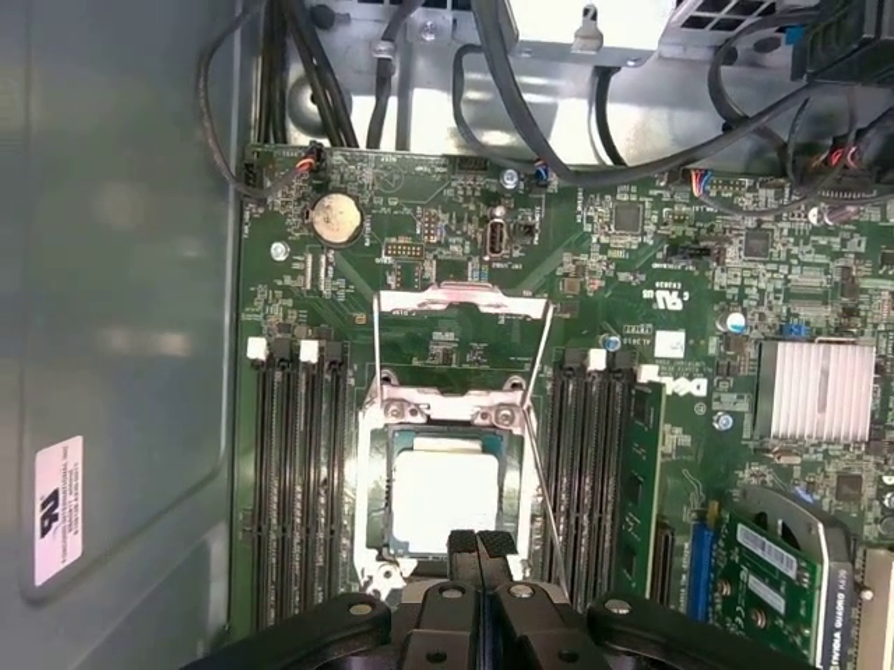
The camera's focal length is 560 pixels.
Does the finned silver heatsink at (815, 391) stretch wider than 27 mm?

Yep

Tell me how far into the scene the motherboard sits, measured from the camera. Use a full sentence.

Along the camera's viewing axis, the motherboard is 239 mm out.

